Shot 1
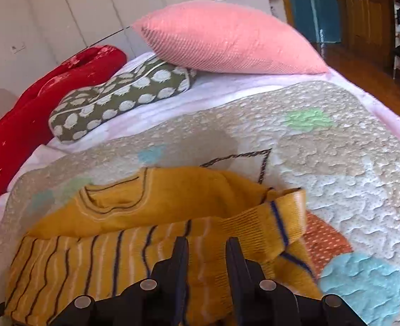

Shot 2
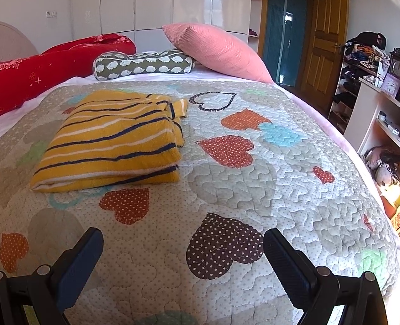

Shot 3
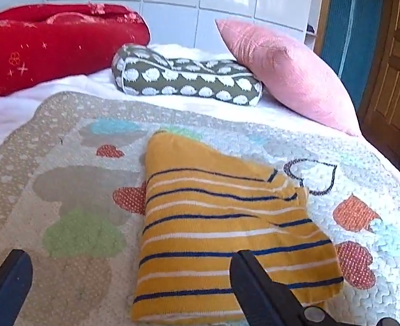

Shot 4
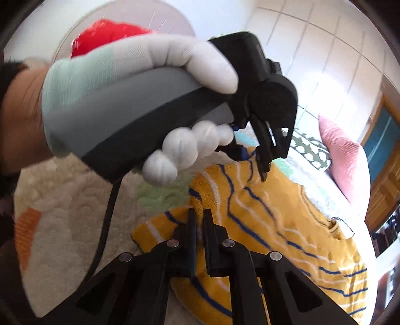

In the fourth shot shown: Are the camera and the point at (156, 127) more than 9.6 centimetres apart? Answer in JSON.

{"result": false}

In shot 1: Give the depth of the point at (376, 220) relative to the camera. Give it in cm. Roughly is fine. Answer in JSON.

{"result_cm": 16}

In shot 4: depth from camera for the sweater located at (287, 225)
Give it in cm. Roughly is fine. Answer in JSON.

{"result_cm": 19}

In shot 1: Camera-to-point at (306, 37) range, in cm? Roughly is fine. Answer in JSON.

{"result_cm": 229}

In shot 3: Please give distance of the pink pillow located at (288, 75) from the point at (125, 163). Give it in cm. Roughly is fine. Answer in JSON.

{"result_cm": 44}

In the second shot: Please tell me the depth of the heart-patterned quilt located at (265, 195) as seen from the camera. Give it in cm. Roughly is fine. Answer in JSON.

{"result_cm": 24}

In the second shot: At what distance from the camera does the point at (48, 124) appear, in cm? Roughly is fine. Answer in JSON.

{"result_cm": 36}

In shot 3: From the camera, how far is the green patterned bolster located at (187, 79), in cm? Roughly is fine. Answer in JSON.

{"result_cm": 76}

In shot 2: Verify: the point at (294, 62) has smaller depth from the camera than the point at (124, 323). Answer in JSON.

{"result": false}

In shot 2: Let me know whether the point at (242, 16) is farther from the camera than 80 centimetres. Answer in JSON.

{"result": true}

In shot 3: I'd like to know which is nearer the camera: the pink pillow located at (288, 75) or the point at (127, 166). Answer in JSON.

{"result": "point at (127, 166)"}

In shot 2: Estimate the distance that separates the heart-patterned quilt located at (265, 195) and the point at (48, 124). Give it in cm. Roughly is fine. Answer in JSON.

{"result_cm": 50}

